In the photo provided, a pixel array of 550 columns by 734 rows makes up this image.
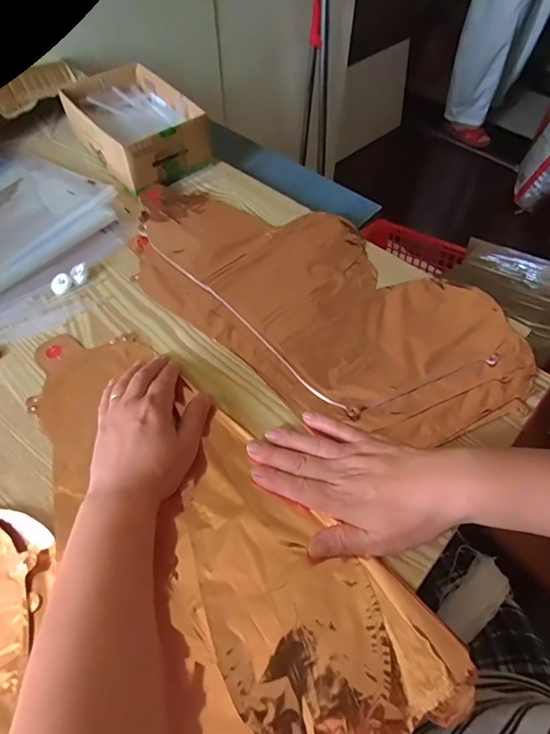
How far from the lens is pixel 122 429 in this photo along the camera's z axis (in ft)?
1.159

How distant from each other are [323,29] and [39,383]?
104.3 cm

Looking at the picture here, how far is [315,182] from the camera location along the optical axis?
25.23 inches

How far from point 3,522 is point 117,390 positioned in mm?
134

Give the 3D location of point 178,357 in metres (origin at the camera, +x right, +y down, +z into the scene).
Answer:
(-0.097, -0.009, 0.447)

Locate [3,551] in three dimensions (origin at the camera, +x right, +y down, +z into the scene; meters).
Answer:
(-0.206, 0.140, 0.339)

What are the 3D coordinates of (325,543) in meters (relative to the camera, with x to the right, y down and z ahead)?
(0.038, 0.132, 0.334)

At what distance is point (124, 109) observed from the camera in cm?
63.6

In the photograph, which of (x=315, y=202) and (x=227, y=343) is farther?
(x=315, y=202)

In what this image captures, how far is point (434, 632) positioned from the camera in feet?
1.018

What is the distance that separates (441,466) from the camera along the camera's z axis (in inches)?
12.75

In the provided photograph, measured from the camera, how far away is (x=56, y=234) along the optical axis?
1.776 feet

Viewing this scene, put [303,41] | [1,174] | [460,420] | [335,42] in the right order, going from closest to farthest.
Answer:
[460,420] < [1,174] < [303,41] < [335,42]

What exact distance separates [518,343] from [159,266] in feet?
1.301

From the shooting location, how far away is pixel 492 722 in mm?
322

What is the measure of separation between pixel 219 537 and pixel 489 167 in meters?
2.376

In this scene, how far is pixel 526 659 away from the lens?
0.456m

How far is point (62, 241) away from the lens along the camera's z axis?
53.6 cm

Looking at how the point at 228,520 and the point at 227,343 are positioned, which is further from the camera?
the point at 227,343

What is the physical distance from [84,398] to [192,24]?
856mm

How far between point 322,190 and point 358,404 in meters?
0.360

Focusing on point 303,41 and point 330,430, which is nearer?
point 330,430

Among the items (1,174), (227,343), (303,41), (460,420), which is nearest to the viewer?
(460,420)
